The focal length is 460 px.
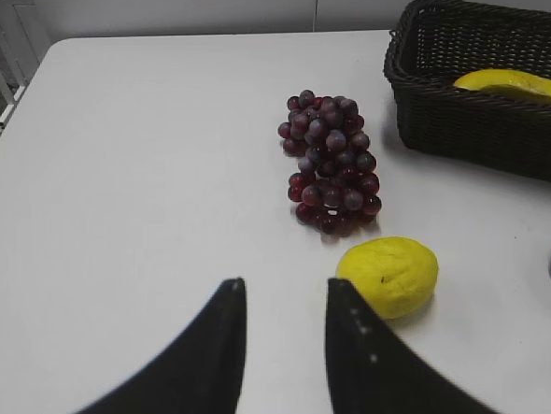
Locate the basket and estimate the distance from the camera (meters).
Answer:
(472, 130), 0.418 meters

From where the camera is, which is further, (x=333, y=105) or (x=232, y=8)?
(x=232, y=8)

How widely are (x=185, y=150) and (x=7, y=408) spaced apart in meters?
0.271

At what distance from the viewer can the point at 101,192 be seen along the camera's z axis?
0.452 metres

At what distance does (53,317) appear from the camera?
14.57 inches

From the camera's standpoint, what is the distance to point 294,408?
31.6cm

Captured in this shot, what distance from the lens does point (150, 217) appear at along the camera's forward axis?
0.429 meters

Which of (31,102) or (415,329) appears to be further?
(31,102)

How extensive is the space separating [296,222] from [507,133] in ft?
0.659

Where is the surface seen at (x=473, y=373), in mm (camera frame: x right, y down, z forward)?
(137, 115, 326)

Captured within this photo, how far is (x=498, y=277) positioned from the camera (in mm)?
373

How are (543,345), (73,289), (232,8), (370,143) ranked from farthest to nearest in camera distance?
(232,8) > (370,143) > (73,289) > (543,345)

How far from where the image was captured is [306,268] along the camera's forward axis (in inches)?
15.14

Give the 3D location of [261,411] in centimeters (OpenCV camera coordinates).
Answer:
(-0.9, 13.7, 31.7)

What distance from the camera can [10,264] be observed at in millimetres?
405

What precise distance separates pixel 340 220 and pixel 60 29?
51.9 cm

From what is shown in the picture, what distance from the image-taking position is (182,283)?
1.254 ft

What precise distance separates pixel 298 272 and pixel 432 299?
10.7cm
